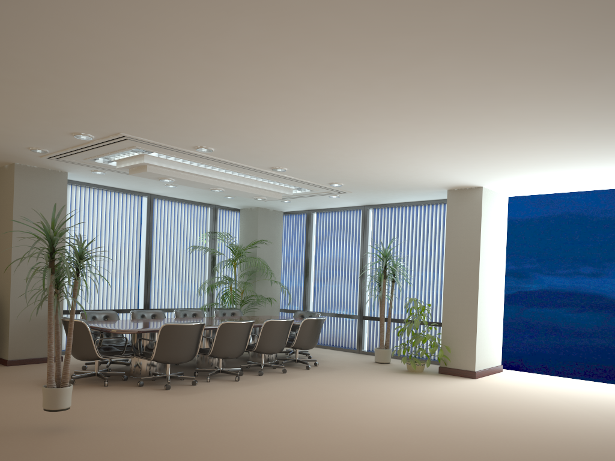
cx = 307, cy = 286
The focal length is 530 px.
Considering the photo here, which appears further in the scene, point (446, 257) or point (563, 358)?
point (563, 358)

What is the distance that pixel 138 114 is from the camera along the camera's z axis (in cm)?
531

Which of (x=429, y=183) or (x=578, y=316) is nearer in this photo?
(x=429, y=183)

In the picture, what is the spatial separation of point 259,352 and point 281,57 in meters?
4.95

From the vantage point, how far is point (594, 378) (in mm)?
31133

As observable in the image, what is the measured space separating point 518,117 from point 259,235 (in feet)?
24.4

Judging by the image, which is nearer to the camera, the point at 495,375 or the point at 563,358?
the point at 495,375

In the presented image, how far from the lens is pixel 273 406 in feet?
19.8

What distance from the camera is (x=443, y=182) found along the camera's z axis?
8162 millimetres

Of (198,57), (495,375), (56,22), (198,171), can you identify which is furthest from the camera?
(495,375)

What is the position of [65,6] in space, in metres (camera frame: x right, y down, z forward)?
(-1.47, -1.70, 3.21)

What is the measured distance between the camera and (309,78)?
4.18m

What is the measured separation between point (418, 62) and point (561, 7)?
1.04 meters

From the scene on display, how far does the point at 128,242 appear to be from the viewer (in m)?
10.2

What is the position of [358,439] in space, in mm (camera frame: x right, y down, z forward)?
(472, 1406, 4869)

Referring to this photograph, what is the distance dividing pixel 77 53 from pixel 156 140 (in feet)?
7.85

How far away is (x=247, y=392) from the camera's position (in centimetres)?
670

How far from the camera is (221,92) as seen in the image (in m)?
4.58

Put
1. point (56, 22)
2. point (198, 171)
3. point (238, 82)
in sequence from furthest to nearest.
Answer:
1. point (198, 171)
2. point (238, 82)
3. point (56, 22)

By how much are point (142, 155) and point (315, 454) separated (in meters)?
4.72

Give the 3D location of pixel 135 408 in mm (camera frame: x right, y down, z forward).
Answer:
(-1851, 1310, 5698)

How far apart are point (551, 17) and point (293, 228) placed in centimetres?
941

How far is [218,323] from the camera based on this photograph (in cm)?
808
